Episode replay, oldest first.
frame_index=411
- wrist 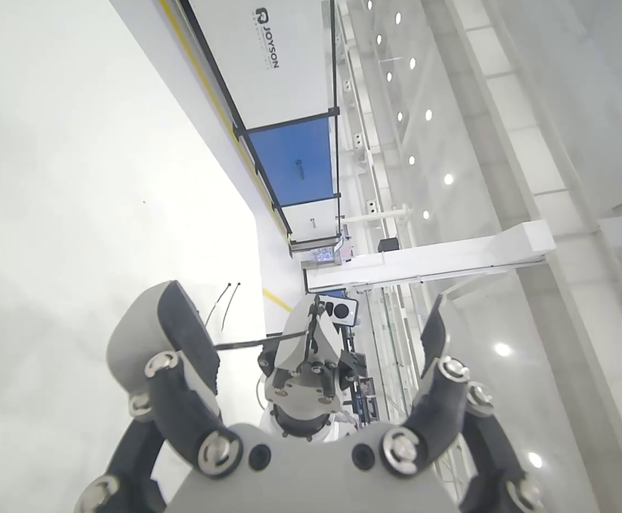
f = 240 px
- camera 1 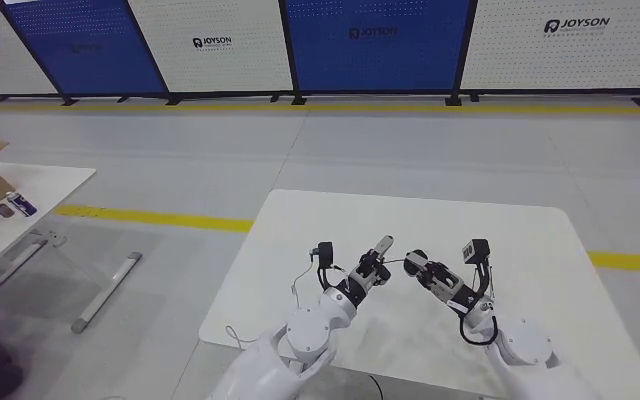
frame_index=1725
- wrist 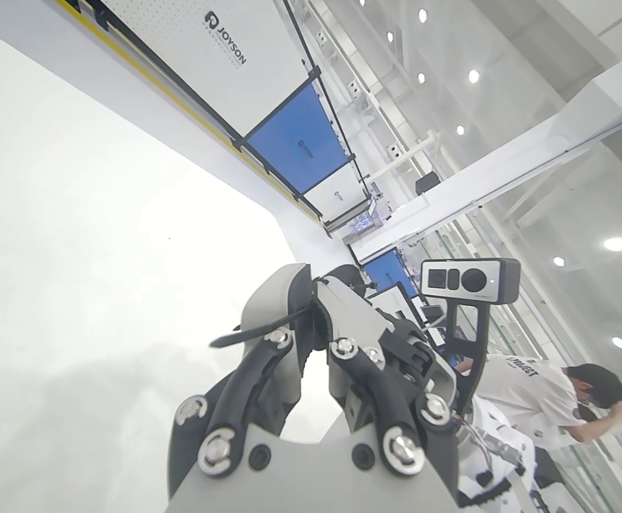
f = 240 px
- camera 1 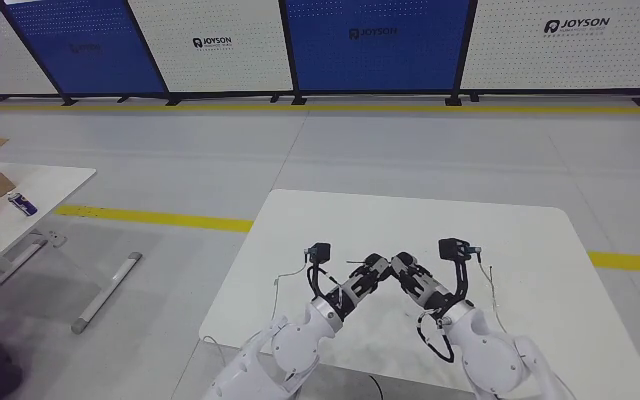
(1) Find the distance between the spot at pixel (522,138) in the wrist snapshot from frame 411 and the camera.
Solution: Its depth is about 3.15 m.
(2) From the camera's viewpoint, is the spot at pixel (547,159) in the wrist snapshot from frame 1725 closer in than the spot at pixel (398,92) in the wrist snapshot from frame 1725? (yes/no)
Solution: Yes.
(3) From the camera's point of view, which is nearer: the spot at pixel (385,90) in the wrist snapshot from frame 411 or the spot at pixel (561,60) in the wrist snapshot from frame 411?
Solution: It's the spot at pixel (561,60) in the wrist snapshot from frame 411.
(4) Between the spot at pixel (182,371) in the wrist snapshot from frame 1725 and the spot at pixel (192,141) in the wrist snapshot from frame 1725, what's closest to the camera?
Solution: The spot at pixel (182,371) in the wrist snapshot from frame 1725 is closer to the camera.
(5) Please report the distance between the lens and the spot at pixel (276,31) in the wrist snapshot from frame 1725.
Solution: Depth: 1.52 m.
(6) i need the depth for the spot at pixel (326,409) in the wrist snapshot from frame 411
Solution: 0.22 m.
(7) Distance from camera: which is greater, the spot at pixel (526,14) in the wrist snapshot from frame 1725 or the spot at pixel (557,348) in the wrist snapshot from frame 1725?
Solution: Looks like the spot at pixel (557,348) in the wrist snapshot from frame 1725.
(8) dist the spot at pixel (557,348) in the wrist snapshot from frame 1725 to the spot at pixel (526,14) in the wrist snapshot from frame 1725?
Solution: I'd say 4.52 m.
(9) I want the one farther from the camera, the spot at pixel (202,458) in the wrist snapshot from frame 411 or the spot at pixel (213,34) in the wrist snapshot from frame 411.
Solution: The spot at pixel (213,34) in the wrist snapshot from frame 411 is the more distant one.
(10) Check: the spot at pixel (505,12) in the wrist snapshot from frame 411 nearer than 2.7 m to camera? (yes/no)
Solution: No.
